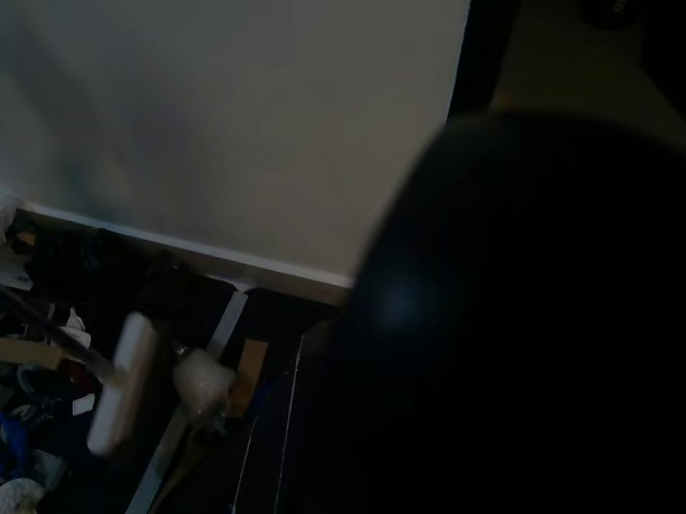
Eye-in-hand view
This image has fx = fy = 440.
State how much farther from the camera the surface at (167, 230) is than the surface at (25, 47). Tell me briefly. Something like 26.2cm.
How far is the surface at (411, 222) from where the picture was taken? Tell me briefly. Roughly 10.1cm from the viewpoint.
What distance separates the surface at (432, 28) from the camera? Tell me briefly. Around 29.8cm.
Between the surface at (307, 20) and the surface at (414, 276), which is further from where the shot was taken? Tell me briefly. The surface at (307, 20) is more distant.
Quick one: depth of the surface at (368, 19)? Tell me briefly. Around 30.7cm.
